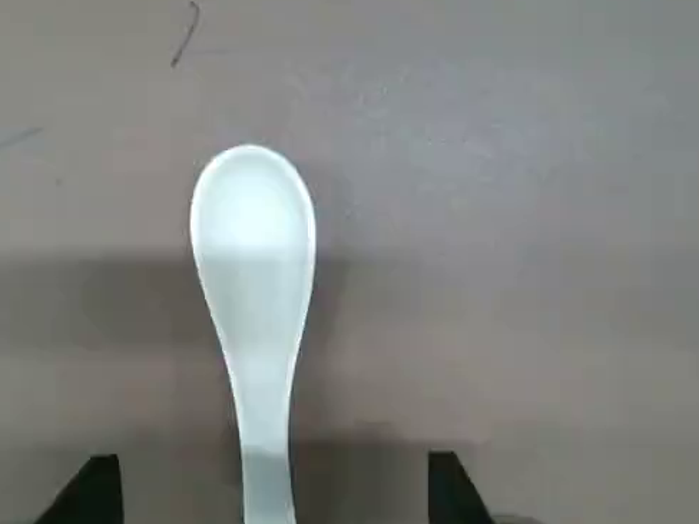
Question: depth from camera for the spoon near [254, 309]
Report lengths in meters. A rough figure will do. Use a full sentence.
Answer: From where the picture was taken, the spoon near [254, 309] is about 0.16 meters away.

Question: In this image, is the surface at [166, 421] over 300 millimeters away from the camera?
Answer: No.

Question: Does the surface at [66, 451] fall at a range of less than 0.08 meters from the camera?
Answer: No.

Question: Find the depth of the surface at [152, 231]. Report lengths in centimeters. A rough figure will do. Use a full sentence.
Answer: From the lens, the surface at [152, 231] is about 17 centimeters away.

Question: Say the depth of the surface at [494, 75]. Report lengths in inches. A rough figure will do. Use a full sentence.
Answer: Measured from the camera, the surface at [494, 75] is 7 inches away.

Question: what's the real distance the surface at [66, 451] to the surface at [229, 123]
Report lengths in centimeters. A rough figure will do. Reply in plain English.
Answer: Straight-line distance, the surface at [66, 451] to the surface at [229, 123]: 12 centimeters.

